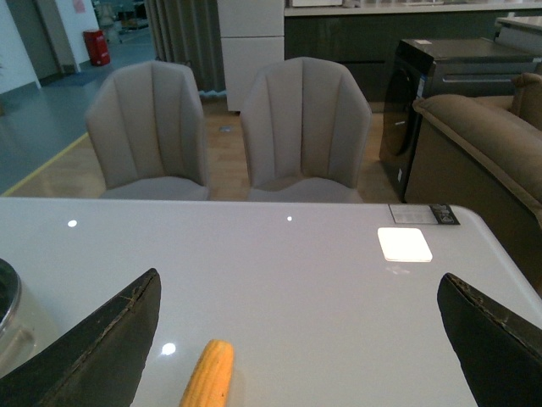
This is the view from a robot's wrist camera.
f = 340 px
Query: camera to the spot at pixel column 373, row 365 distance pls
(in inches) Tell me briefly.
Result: Looks like 17.7 in.
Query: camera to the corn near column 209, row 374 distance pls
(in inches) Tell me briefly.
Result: Looks like 15.0 in.
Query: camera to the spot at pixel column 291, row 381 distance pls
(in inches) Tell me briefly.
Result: Looks like 16.8 in.
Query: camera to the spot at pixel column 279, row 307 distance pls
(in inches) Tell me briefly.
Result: Looks like 21.0 in.
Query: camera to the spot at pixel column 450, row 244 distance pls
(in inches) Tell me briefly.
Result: Looks like 25.9 in.
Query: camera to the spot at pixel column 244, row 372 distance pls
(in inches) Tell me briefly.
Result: Looks like 17.1 in.
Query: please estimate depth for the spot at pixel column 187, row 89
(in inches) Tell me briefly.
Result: 45.7 in.
